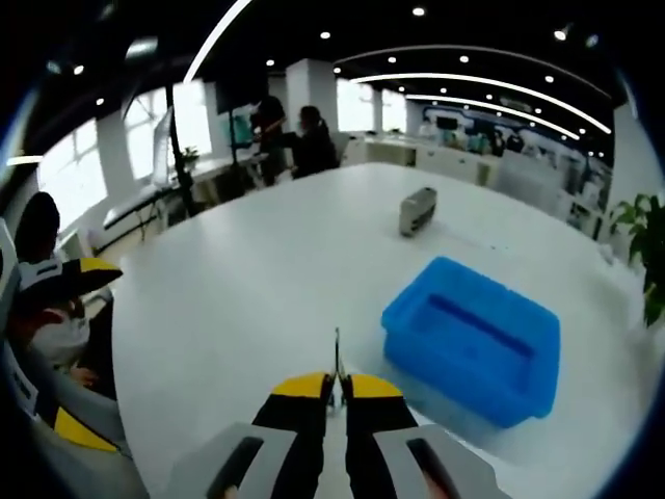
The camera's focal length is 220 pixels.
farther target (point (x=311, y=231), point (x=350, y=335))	Point (x=311, y=231).
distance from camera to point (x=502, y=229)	410 mm.
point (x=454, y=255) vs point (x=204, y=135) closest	Point (x=454, y=255).
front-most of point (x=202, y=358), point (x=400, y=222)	Point (x=202, y=358).
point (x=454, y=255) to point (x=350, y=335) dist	231 mm.
